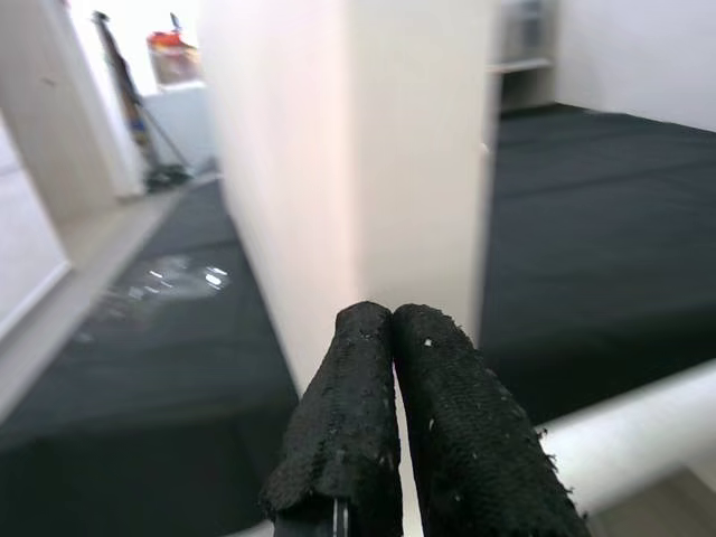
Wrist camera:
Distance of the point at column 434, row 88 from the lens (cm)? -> Seen from the camera, the point at column 434, row 88 lies at a depth of 9.1 cm.
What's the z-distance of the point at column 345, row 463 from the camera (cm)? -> The point at column 345, row 463 is at a depth of 5.4 cm.
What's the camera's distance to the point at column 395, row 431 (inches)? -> From where the picture was taken, the point at column 395, row 431 is about 2.5 in away.
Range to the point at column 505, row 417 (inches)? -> From where the picture was taken, the point at column 505, row 417 is about 2.4 in away.
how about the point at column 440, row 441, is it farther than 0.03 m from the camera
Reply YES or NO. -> YES
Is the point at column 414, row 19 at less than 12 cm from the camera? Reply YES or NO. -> YES
